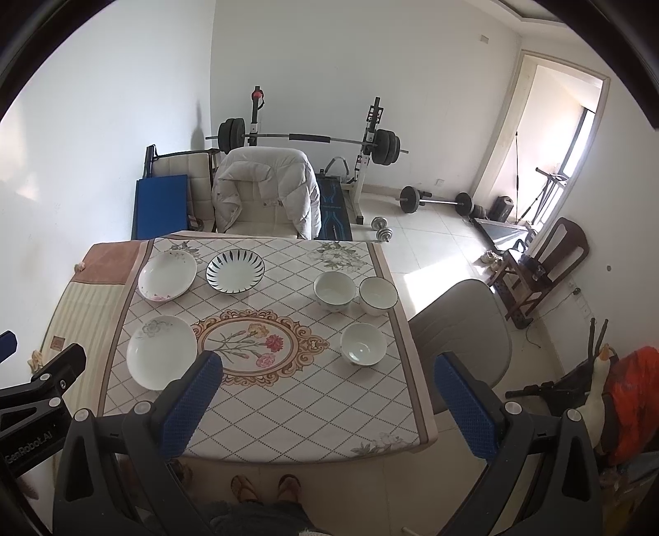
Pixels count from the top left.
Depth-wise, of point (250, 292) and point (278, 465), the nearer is point (278, 465).
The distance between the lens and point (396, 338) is 26.5 inches.
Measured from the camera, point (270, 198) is 51.2 inches away.
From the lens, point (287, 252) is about 32.9 inches away.
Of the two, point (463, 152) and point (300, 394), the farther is point (463, 152).
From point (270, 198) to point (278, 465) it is 48.1 inches.
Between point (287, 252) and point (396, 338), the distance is 17.4 inches.
